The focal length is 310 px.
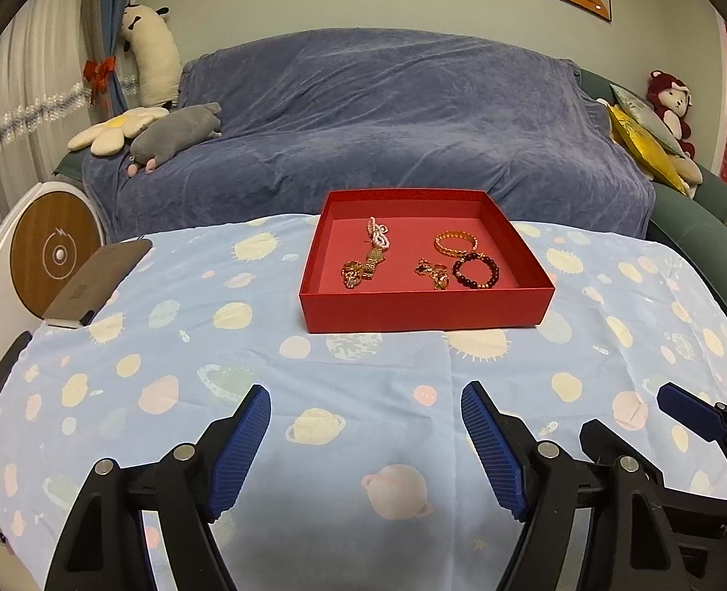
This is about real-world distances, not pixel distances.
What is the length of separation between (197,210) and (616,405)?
43.36 inches

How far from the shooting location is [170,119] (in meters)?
0.890

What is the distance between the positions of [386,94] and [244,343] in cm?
114.7

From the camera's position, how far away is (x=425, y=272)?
357 millimetres

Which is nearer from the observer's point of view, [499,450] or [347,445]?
[499,450]

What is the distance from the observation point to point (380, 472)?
0.189m

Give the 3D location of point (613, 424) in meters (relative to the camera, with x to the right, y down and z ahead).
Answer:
(0.225, 0.113, 0.191)

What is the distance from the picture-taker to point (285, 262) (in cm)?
38.4

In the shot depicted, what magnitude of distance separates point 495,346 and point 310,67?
4.377 ft

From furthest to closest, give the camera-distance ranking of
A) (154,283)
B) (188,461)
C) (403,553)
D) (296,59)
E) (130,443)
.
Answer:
(296,59) > (154,283) > (130,443) > (403,553) > (188,461)

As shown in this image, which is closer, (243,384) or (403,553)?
(403,553)

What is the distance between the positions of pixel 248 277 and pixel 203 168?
2.377 ft

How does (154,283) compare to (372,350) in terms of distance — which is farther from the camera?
(154,283)

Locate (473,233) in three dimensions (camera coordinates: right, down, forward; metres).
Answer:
(0.160, -0.093, 0.426)

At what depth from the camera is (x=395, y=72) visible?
1.019 meters

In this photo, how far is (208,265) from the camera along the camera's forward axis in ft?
1.276

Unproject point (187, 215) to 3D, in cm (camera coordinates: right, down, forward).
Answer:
(-58.4, -27.3, 88.4)

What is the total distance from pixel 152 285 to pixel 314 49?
1312 millimetres

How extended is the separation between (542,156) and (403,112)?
1.791 feet

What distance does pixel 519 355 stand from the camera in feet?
0.858

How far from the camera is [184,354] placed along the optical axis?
0.271m

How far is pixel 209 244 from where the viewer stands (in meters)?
0.432

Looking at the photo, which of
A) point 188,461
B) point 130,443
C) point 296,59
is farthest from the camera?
point 296,59
